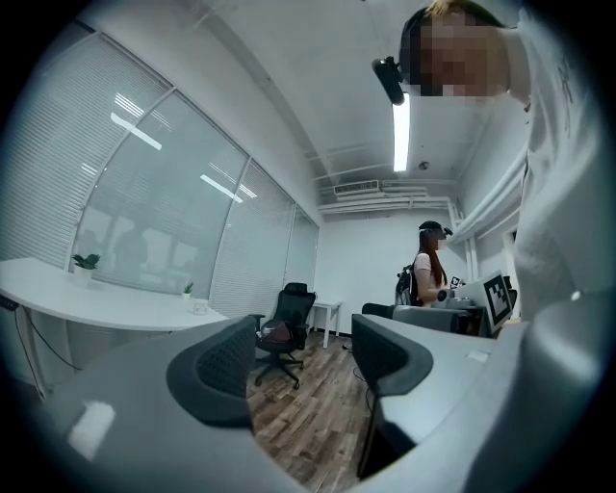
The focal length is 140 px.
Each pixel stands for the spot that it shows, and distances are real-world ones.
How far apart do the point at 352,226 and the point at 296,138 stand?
85.70 inches

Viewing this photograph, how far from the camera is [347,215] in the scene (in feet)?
11.018

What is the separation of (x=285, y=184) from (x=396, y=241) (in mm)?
2398

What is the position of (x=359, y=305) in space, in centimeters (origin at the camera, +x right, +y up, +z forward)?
(101.7, -117.2, 263.3)

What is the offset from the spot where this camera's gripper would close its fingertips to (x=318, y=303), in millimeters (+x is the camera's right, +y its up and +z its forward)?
(170, -917, 2216)

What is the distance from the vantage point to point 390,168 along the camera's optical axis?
255.2cm

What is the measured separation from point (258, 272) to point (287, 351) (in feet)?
2.938

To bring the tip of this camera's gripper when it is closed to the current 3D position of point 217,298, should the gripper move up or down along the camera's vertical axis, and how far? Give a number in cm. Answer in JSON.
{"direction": "down", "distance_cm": 41.4}

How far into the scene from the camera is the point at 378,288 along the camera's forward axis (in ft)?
8.500

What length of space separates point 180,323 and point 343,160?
3.204 meters

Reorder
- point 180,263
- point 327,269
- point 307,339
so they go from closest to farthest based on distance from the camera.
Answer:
point 180,263, point 307,339, point 327,269

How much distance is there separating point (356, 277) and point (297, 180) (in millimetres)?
2180

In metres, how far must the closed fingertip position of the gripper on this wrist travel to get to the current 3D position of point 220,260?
1.345

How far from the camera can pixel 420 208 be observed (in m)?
2.659

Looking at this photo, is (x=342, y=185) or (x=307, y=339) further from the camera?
(x=342, y=185)

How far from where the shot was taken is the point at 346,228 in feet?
10.690

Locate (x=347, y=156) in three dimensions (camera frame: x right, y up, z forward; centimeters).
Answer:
(77.8, 172.4, 248.5)

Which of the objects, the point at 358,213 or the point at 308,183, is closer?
the point at 308,183

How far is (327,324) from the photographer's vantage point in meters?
2.133

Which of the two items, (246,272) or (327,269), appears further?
(327,269)

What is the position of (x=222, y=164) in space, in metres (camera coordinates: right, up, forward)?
(-0.812, 0.787, 1.172)

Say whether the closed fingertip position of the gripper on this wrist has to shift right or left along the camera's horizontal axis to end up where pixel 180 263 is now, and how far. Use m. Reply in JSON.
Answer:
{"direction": "left", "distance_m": 0.952}

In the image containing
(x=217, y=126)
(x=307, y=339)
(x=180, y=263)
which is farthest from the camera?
(x=307, y=339)

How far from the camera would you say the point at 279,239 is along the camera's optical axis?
1988 mm

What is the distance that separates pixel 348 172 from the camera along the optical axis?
2934mm

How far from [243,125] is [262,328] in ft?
7.330

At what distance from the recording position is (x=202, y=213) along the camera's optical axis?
103.8cm
